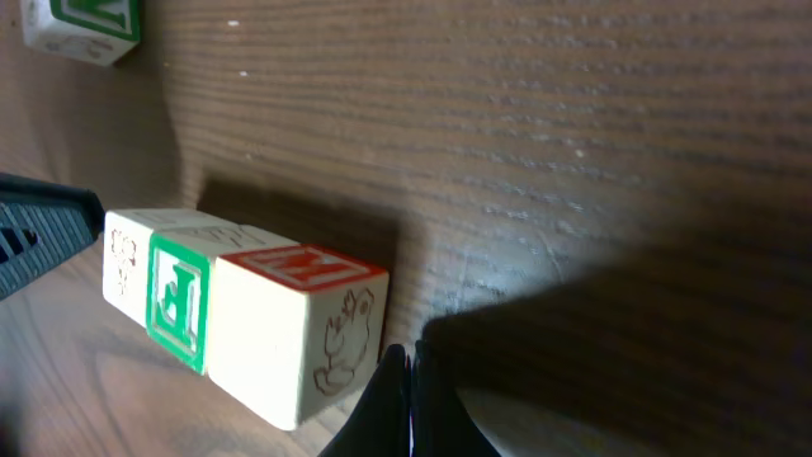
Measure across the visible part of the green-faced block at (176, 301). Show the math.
Actual span ≈ 2.9 cm
Opposite edges: (174, 354), (180, 245)
Span in pixels = √((180 − 174)² + (354 − 245)²) = 109 px
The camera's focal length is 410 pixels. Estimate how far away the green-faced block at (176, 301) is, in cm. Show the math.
Distance = focal length × actual span / span in pixels = 410 × 2.9 / 109 = 10.9 cm
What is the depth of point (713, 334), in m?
0.067
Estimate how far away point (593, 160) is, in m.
0.075
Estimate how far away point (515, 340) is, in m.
0.086
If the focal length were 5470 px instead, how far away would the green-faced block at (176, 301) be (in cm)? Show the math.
Distance = focal length × actual span / span in pixels = 5470 × 2.9 / 109 = 145.5 cm
